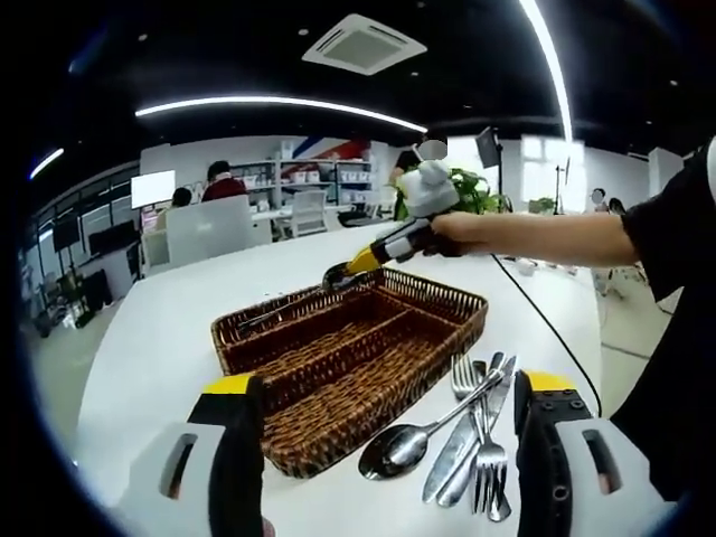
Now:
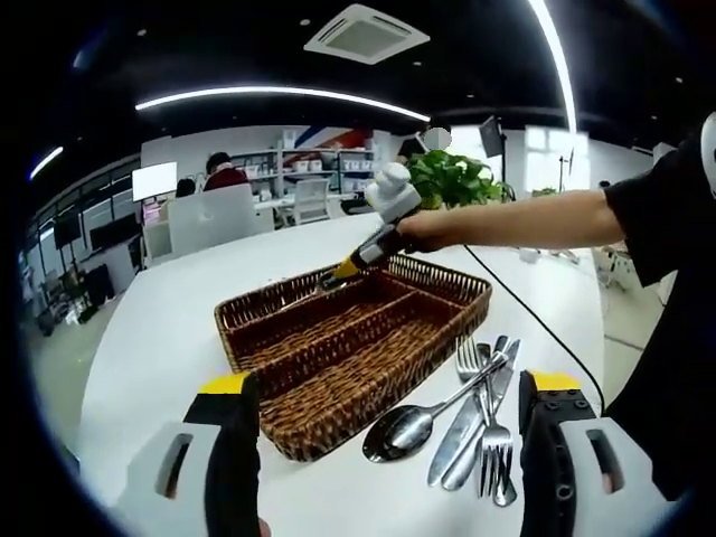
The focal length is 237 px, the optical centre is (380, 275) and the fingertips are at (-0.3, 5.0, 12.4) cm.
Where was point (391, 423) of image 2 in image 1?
[386, 442]
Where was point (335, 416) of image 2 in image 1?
[330, 436]
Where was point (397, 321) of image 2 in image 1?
[393, 339]
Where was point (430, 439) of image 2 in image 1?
[425, 457]
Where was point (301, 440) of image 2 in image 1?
[297, 458]
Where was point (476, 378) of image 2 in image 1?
[471, 396]
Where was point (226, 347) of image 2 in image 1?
[223, 364]
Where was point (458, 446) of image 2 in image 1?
[453, 464]
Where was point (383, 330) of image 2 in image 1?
[378, 348]
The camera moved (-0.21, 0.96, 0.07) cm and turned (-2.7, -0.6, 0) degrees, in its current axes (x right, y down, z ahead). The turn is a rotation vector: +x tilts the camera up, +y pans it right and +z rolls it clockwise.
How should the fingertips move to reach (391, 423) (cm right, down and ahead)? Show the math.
Match in image 1: (386, 442)
Lens distortion: too large to triangulate
Depth: about 17.7 cm
Right of the camera: about 0.9 cm
Down from the camera: about 12.9 cm
Offset = (right, down, depth) - fingertips = (0.9, 12.9, 17.7) - (-0.3, 5.0, 12.4) = (1.2, 7.9, 5.3) cm
Between the fingers? no
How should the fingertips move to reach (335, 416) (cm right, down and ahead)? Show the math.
Match in image 1: (330, 436)
Lens distortion: too large to triangulate
Depth: about 15.0 cm
Right of the camera: about -3.4 cm
Down from the camera: about 10.4 cm
Offset = (right, down, depth) - fingertips = (-3.4, 10.4, 15.0) - (-0.3, 5.0, 12.4) = (-3.1, 5.4, 2.6) cm
Between the fingers? no
